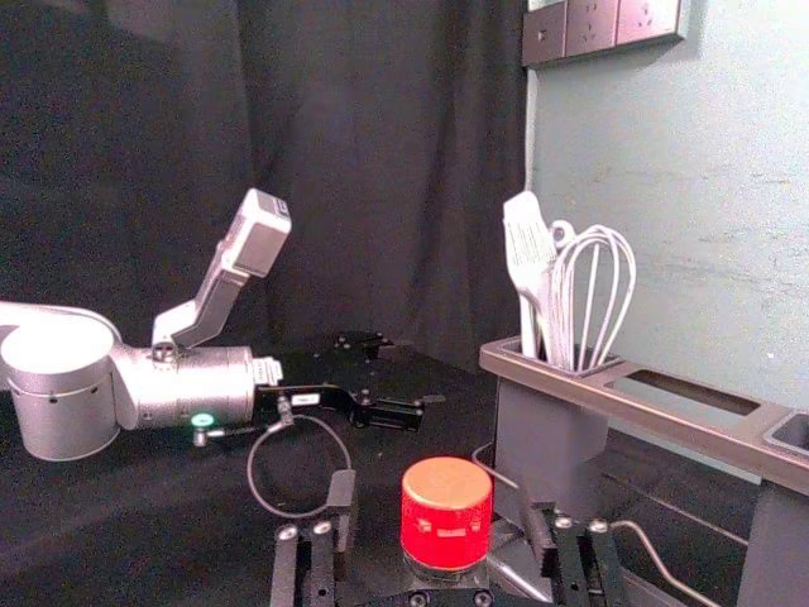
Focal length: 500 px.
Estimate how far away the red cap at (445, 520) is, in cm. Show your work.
Physical size: about 3.4 cm
Endpoints: (445, 569), (447, 458)
Size in the image = sqrt((447 - 445)^2 + (569 - 458)^2) = 111 px
Depth = focal length * physical size / size in the image = 500 * 3.4 / 111 = 15.3 cm
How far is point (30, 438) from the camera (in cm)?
32.2
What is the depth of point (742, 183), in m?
0.68
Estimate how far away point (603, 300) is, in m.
0.87
